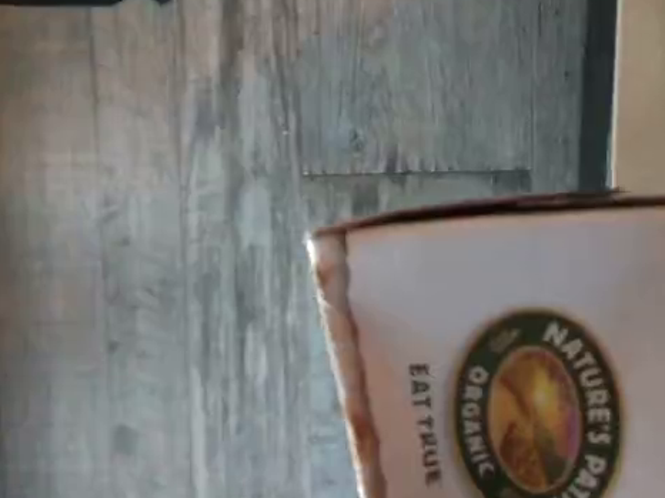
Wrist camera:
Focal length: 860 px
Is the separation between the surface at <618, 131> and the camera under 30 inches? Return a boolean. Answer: true
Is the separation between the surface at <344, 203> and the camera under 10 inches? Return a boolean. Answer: false
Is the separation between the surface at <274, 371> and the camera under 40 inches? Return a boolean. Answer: true
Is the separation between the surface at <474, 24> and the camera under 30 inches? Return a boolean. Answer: true
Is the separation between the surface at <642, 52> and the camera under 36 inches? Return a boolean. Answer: true
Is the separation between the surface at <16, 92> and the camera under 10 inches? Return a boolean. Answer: false
